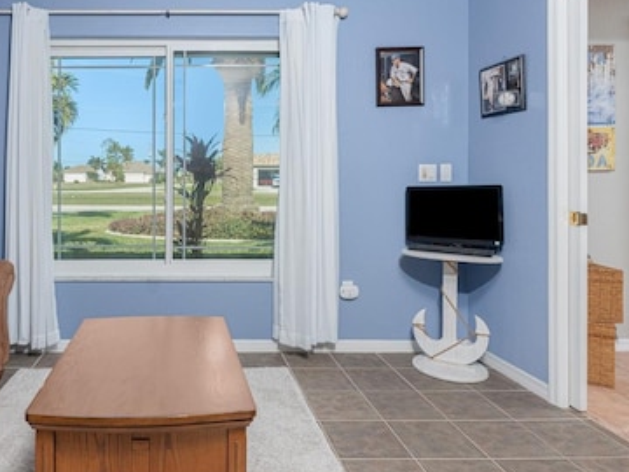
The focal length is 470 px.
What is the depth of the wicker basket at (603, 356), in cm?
273.8
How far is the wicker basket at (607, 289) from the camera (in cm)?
272.5
